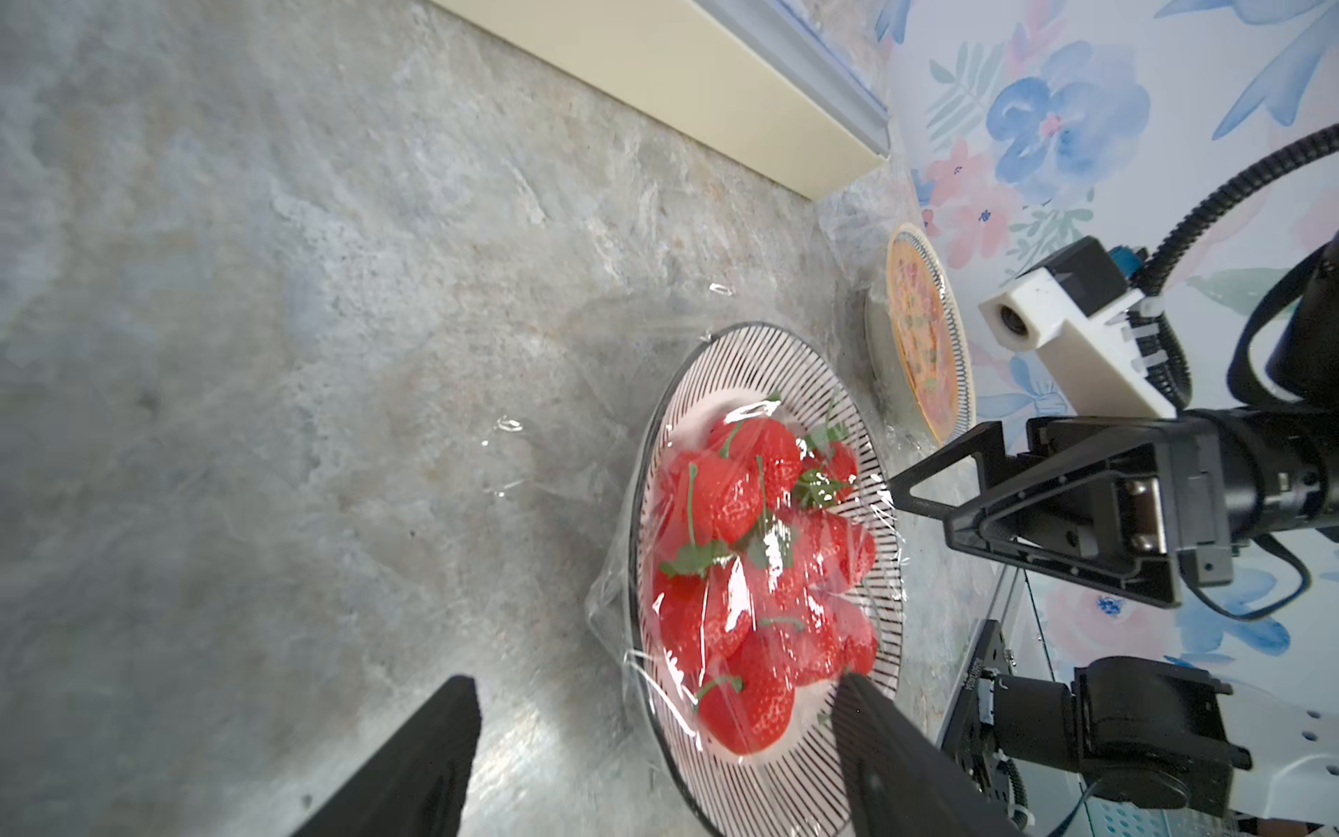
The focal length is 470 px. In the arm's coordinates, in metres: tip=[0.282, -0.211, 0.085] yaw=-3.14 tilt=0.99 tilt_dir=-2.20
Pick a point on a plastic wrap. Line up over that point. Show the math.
Plastic wrap: pixel (746, 594)
Where the gripper would land: (504, 648)
Gap right in the picture ≈ 0.083 m
Gap up in the picture ≈ 0.013 m
Picture right, in the arm's axes = (cos(yaw), sin(yaw)) = (cos(-3.14), sin(-3.14)) = (-1.000, -0.002)
Picture up, in the arm's axes = (-sin(yaw), cos(yaw)) = (0.002, -1.000)
Move = gap right * picture right + gap up * picture up = 0.083 * (-1.000, -0.002) + 0.013 * (0.002, -1.000) = (-0.083, -0.013) m
New position = tip + move = (0.282, -0.211) + (-0.083, -0.013) = (0.199, -0.224) m
Distance to move = sqrt((-0.083)^2 + (-0.013)^2) = 0.084 m
Lined up before the move (within 0.02 m)? 0.084 >= 0.02, so no
